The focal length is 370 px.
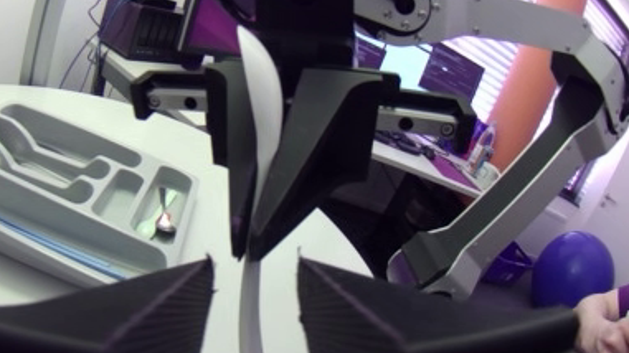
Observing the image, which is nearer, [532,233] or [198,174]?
[198,174]

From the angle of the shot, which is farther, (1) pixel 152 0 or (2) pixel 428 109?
(1) pixel 152 0

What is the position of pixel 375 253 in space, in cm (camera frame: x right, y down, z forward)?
(36.8, 45.0, 216.3)

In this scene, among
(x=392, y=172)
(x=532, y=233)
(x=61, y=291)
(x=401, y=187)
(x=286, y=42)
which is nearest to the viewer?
(x=286, y=42)

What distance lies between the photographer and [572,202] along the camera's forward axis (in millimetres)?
2938

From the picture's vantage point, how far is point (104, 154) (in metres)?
0.518

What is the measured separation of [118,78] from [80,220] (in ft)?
2.965

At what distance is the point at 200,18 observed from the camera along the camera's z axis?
3.417 ft

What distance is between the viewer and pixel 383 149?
146.3cm

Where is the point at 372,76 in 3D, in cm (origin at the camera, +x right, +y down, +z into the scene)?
(2.2, -3.7, 13.7)

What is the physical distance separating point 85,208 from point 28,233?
79 millimetres

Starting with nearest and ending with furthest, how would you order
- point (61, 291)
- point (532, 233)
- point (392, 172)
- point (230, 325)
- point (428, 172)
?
point (61, 291) < point (230, 325) < point (428, 172) < point (392, 172) < point (532, 233)

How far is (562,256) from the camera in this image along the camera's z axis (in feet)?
7.367

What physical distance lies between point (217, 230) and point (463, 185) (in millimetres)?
1234

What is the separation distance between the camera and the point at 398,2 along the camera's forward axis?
0.212 m

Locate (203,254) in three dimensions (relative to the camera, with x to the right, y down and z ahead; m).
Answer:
(-0.143, 0.104, 0.469)

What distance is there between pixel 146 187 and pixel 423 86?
1641mm

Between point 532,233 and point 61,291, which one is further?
point 532,233

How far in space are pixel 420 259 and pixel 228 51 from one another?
1067 millimetres

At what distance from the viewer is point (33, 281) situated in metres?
0.293

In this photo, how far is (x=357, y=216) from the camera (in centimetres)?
249.8

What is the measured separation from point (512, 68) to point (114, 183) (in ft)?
7.629

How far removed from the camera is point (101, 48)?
1115mm
